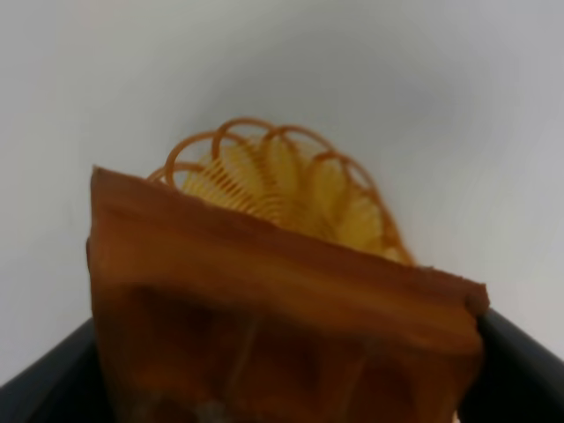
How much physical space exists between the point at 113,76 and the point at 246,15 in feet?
0.262

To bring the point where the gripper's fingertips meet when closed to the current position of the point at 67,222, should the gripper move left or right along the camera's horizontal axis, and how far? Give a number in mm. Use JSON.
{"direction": "left", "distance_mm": 118}

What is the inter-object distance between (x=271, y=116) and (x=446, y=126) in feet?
0.290

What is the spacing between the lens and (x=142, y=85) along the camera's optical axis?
0.953 ft

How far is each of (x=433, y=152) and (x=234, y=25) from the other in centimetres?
12.3

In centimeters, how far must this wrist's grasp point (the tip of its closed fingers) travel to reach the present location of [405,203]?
15.8

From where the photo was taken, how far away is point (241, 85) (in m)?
0.284

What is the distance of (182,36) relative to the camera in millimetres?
288

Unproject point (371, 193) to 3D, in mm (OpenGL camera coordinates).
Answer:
(46, 11, -264)

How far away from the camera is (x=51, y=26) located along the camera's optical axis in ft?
0.975

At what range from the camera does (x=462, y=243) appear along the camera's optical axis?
0.834 ft

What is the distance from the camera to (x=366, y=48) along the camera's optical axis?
10.89 inches

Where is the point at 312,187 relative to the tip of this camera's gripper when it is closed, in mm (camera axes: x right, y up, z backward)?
(12, 45, -149)

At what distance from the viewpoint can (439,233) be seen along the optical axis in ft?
0.846

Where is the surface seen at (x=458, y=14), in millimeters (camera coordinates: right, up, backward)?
(89, 100, -268)

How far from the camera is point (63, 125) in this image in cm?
29.2

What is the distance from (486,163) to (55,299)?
0.230 meters

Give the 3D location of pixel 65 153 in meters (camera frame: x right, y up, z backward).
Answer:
(-0.116, 0.033, -0.289)

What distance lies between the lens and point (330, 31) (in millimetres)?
278

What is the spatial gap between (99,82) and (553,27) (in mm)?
235

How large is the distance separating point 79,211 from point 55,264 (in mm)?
30
